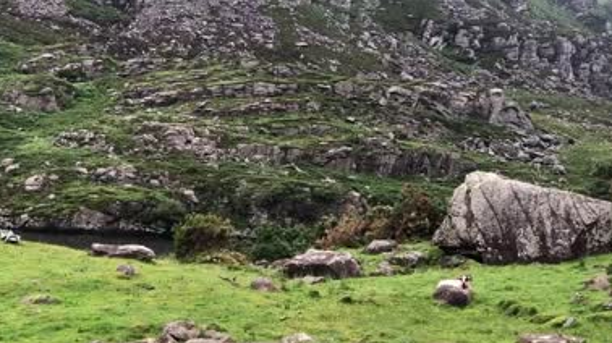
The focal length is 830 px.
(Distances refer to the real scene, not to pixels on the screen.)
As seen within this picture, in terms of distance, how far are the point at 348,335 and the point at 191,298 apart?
9215 millimetres

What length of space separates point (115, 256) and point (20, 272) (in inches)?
421

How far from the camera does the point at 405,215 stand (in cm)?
6256

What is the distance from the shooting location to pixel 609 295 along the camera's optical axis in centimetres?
3593

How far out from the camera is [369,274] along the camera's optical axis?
47725 mm

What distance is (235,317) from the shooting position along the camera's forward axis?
3356 cm

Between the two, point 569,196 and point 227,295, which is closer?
point 227,295

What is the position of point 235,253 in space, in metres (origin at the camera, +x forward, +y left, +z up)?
(59.17, 5.03, -5.84)

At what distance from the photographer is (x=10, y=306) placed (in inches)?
1352

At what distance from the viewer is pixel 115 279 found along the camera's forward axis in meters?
41.6

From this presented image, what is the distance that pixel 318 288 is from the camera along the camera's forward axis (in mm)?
41975

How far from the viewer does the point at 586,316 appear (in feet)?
107

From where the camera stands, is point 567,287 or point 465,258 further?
point 465,258

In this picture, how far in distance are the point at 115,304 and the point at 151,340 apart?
1042 cm

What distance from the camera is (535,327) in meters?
32.7

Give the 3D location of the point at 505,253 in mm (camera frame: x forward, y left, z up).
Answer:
(49065, -11790, -4822)

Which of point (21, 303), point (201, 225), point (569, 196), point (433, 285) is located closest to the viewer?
point (21, 303)

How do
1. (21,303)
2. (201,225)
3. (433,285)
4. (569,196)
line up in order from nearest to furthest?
(21,303) → (433,285) → (569,196) → (201,225)

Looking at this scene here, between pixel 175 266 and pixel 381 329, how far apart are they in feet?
68.4

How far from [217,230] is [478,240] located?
19990 millimetres

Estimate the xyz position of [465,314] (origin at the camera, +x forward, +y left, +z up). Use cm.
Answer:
(3548, -679, -610)

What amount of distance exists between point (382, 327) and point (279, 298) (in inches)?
301

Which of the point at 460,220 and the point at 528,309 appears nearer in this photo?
the point at 528,309
